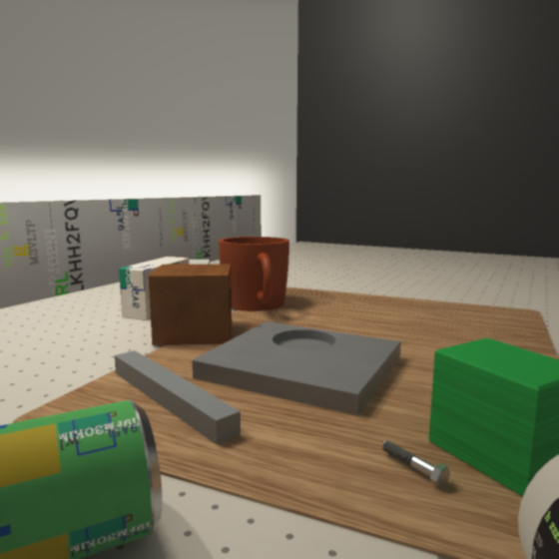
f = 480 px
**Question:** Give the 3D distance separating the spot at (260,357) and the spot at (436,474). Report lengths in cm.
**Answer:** 15.8

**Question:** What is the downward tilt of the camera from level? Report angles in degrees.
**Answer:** 11

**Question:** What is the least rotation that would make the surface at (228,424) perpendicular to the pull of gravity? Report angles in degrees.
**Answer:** 90

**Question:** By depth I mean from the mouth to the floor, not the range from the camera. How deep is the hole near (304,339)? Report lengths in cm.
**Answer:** 0.8

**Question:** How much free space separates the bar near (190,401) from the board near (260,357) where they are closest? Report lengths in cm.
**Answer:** 2.2

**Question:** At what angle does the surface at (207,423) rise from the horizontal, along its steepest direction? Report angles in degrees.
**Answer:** 90

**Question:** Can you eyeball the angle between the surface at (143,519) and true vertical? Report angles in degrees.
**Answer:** 14

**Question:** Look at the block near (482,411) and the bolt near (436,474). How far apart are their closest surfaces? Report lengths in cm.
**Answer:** 1.9

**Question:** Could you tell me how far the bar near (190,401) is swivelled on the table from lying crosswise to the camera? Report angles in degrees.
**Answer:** 48

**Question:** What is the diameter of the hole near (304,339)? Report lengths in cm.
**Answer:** 5.2

